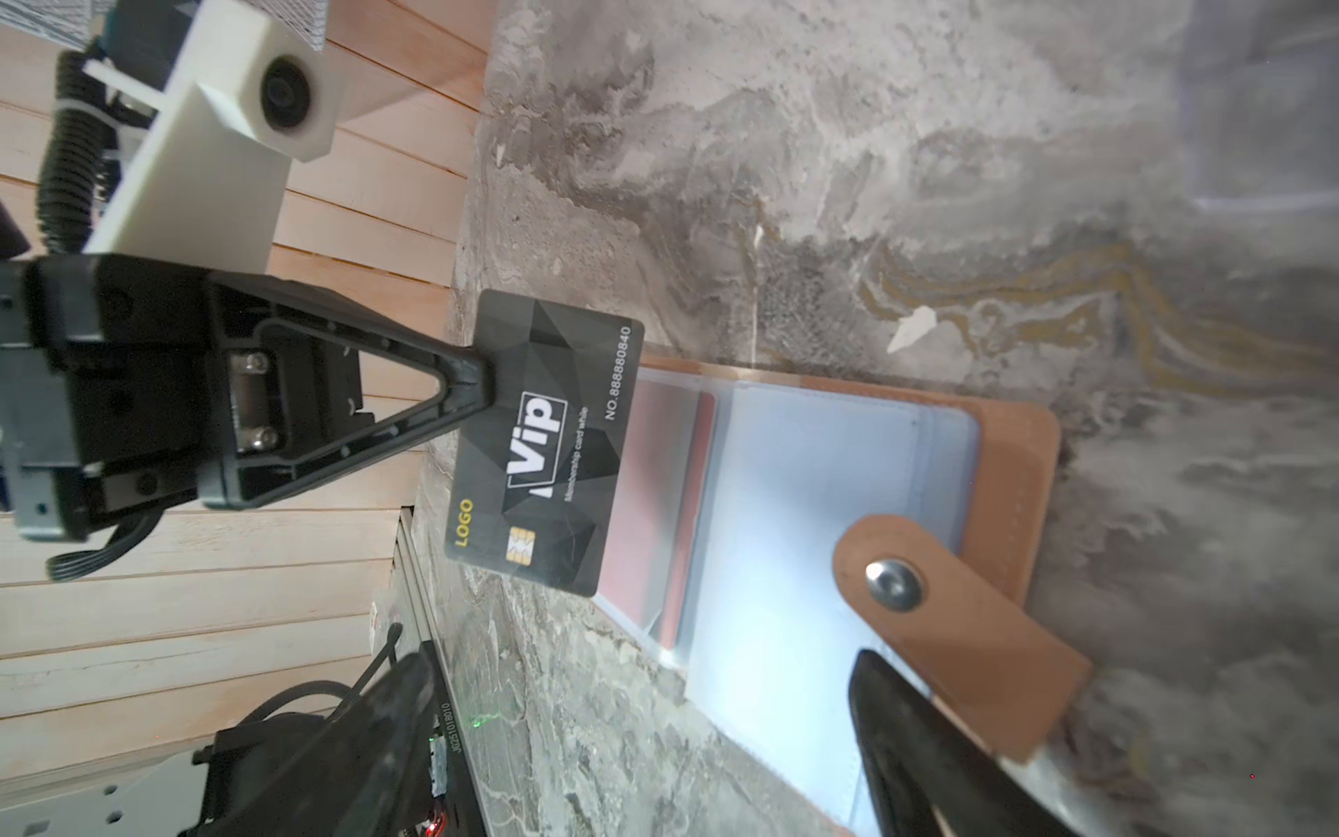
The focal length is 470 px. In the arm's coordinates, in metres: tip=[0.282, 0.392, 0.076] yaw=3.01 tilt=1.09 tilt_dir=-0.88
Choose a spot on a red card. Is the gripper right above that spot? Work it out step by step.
Red card: pixel (655, 478)
Where the gripper would land: (797, 640)
Offset right in the image ≈ -0.057 m
Offset up in the image ≈ 0.042 m
Image right, in the arm's axes = (cos(yaw), sin(yaw)) = (cos(3.01), sin(3.01)) = (-0.991, 0.131)
Image up, in the arm's axes = (-sin(yaw), cos(yaw)) = (-0.131, -0.991)
Move = offset right × image right + offset up × image up = -0.057 × (-0.991, 0.131) + 0.042 × (-0.131, -0.991) = (0.051, -0.049) m
New position = tip + move = (0.282, 0.392) + (0.051, -0.049) = (0.333, 0.343) m
Length of the move = √(0.051² + (-0.049)²) = 0.071 m
Lined up (within 0.02 m)? 0.071 ≥ 0.02, so no
